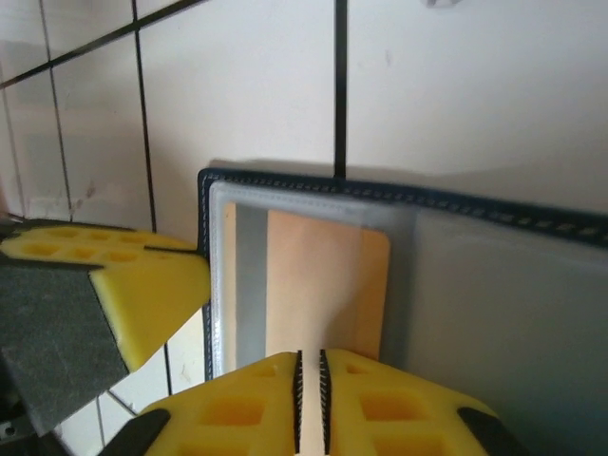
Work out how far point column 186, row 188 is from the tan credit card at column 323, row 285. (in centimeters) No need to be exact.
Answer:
7 cm
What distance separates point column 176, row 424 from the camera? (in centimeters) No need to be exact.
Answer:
6 cm
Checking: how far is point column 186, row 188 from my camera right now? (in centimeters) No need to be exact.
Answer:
15 cm
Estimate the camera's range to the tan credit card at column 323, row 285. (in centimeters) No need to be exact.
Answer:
11 cm
